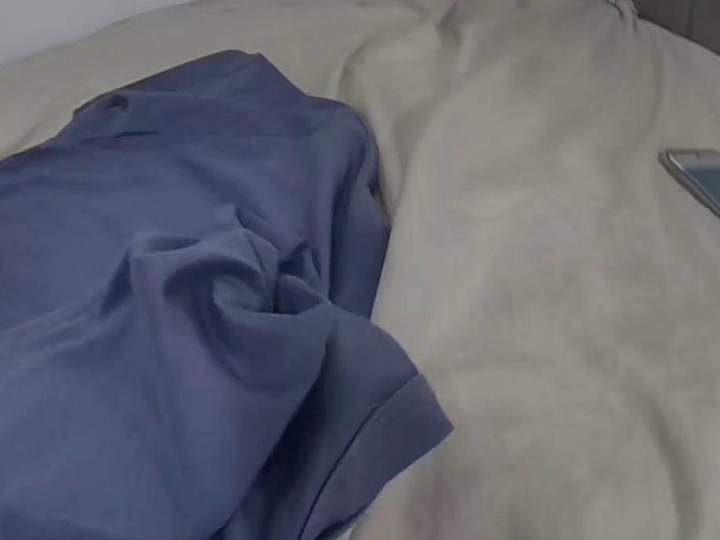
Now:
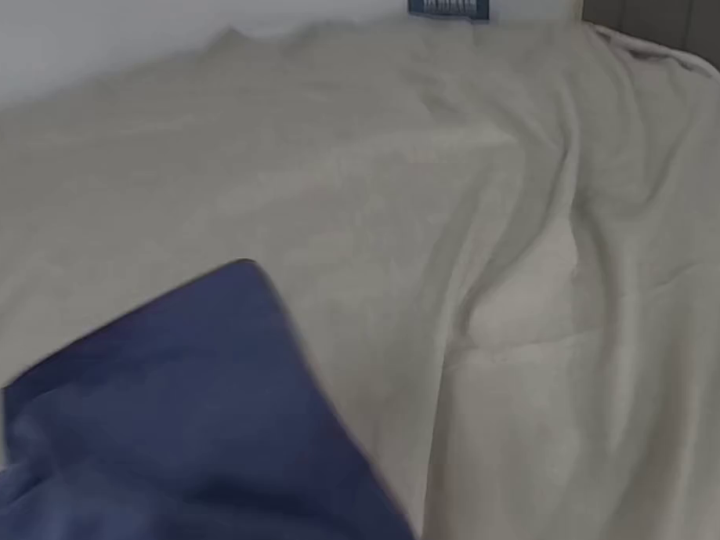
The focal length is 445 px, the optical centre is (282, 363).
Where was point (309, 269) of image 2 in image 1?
[271, 54]
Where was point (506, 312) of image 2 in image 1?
[390, 54]
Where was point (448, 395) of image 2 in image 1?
[352, 76]
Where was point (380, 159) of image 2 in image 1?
[319, 21]
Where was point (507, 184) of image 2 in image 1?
[400, 22]
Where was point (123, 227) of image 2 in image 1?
[148, 63]
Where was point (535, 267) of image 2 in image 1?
[410, 41]
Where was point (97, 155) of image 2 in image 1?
[120, 47]
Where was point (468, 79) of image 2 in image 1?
out of view
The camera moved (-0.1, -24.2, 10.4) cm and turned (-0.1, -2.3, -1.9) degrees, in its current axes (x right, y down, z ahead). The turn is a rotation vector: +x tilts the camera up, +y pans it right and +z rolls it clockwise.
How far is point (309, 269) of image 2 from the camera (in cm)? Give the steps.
Match in image 1: (271, 54)
Lens distortion: too large to triangulate
Estimated depth ≈ 25.7 cm
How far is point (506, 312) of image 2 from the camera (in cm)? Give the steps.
Match in image 1: (390, 54)
Lens distortion: too large to triangulate
Estimated depth ≈ 21.5 cm
